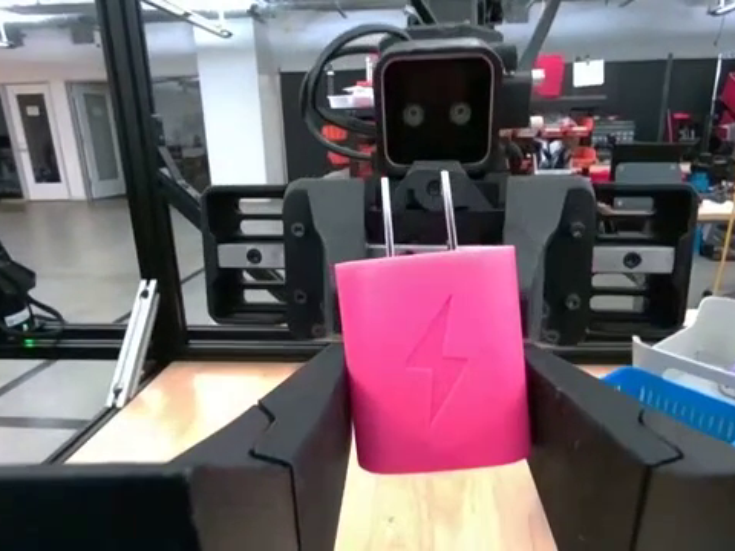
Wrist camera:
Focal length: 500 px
Q1. Find the distance between pixel (155, 245) and the camera.
A1. 58.5 cm

Q2. Find the distance between pixel (683, 400) and the camera.
A2. 39.9 cm

Q3. Find the distance between pixel (679, 231) and the camera.
A3. 17.7 cm

Q4. Find the distance between pixel (329, 238) and the camera.
A4. 16.6 cm

Q5. Find the distance between pixel (20, 285) and the camera.
A5. 63.4 cm

